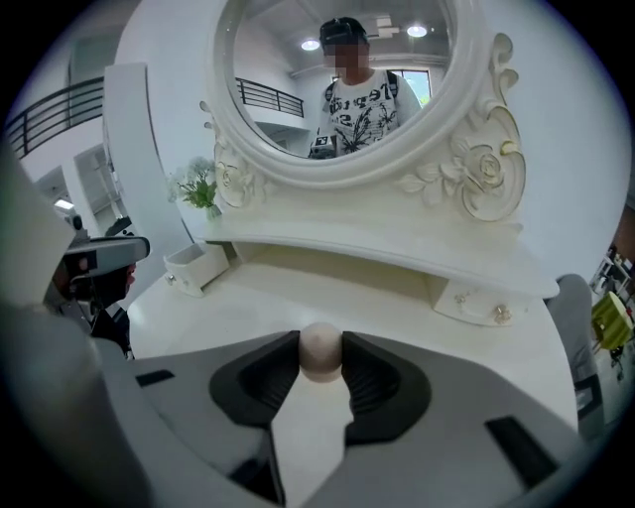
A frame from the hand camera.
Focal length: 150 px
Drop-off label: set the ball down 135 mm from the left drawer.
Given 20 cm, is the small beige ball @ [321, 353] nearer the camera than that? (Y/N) Y
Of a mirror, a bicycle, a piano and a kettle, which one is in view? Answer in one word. Mirror
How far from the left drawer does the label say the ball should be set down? The label says it should be set down 135 mm from the left drawer.
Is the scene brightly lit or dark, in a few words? Brightly lit indoors
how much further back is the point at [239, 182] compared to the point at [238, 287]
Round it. 4 cm
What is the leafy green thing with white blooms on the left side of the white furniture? It is a bunch of white flowers with green leaves.
